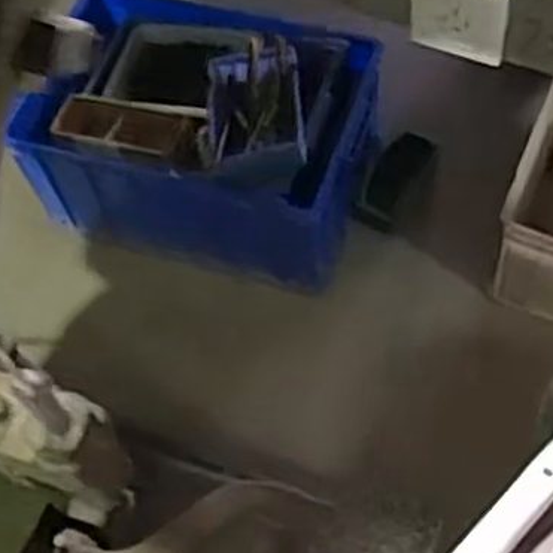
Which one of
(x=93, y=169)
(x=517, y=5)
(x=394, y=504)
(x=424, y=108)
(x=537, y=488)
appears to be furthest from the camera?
(x=424, y=108)

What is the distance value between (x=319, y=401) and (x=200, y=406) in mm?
199

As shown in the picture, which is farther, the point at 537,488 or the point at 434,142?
the point at 434,142

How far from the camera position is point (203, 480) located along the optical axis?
58.75 inches

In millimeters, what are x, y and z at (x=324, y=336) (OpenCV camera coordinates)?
(83, 103, 1695)

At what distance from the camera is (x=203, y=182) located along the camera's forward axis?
5.142 ft

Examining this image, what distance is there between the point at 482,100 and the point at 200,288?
0.68m

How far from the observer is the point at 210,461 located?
162.5cm

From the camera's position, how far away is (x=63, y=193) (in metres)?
1.68

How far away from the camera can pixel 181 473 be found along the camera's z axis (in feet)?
4.85

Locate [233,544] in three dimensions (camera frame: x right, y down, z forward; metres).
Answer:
(-0.058, 0.366, 1.355)

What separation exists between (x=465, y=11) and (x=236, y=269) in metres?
0.99

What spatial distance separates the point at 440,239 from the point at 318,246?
1.116 feet

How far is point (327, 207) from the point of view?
1.70 m

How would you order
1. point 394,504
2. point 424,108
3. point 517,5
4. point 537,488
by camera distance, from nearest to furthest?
point 537,488 → point 517,5 → point 394,504 → point 424,108

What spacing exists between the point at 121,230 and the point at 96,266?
83mm

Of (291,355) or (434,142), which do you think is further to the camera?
(434,142)

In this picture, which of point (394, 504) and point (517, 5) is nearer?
point (517, 5)

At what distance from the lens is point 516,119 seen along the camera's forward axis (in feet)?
6.42

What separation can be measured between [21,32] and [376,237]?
1.49m

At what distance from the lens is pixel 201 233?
68.98 inches

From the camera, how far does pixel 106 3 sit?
5.963 ft

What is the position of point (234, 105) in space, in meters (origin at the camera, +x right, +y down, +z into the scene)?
(-0.069, -0.285, 1.611)
